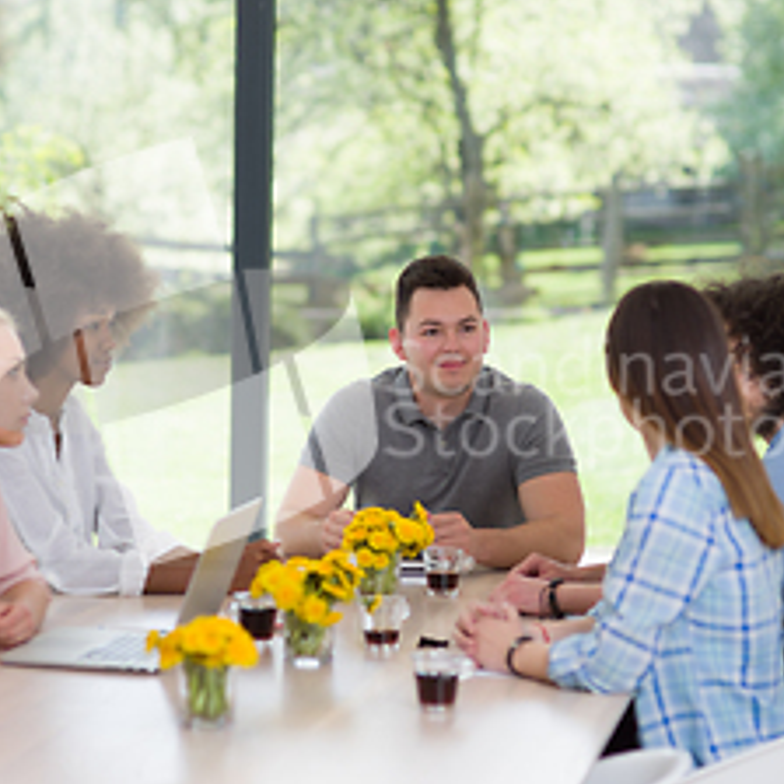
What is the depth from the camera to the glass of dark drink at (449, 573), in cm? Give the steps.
Edges: (424, 563), (475, 563)
Real span parallel to the image plane: about 9.2 cm
Span in pixels = 475 - 424 = 51 px
Focal length: about 1800 px
Depth = focal length * real span / span in pixels = 1800 * 9.2 / 51 = 324.7 cm
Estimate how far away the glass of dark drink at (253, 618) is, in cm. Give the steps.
Edges: (258, 596), (258, 643)
Real span parallel to the image plane: about 7.2 cm
Span in pixels = 643 - 596 = 47 px
Depth = focal length * real span / span in pixels = 1800 * 7.2 / 47 = 275.7 cm
